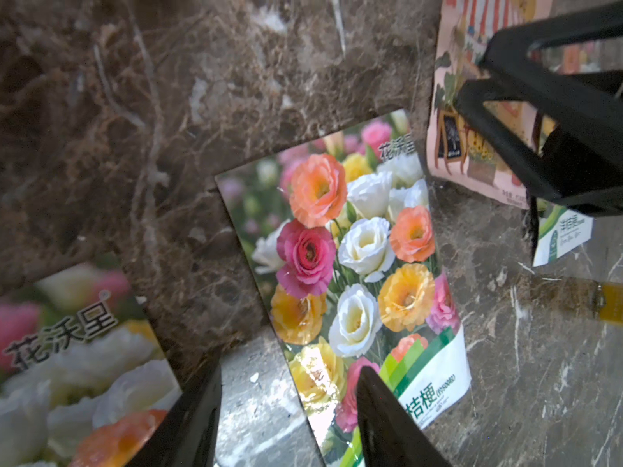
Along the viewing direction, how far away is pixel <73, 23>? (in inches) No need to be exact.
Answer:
3 inches
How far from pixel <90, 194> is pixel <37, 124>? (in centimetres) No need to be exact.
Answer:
2 centimetres
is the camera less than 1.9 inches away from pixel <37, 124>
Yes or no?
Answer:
no
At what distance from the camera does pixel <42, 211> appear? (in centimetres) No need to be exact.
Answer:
7 centimetres
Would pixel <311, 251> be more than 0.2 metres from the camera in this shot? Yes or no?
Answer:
no
